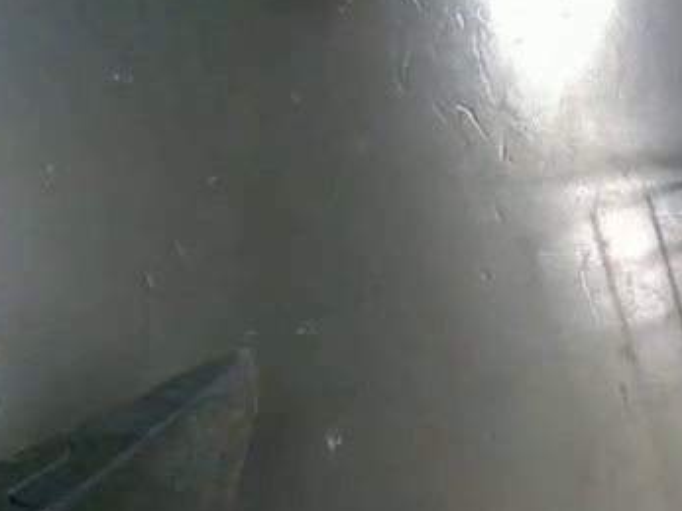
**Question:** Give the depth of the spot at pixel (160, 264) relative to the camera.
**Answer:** It's 18.3 centimeters away.

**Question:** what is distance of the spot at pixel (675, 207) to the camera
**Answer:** Roughly 28.3 centimeters.

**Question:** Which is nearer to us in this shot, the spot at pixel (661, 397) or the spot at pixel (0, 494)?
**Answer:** That's the spot at pixel (0, 494).

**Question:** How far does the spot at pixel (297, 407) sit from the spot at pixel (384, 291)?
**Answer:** approx 4.6 centimeters

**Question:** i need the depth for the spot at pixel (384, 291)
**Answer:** 20.9 centimeters or so.

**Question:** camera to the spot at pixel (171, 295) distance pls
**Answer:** It's 18.3 centimeters away.

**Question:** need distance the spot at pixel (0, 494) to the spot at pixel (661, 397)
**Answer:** Somewhere around 25.4 centimeters.

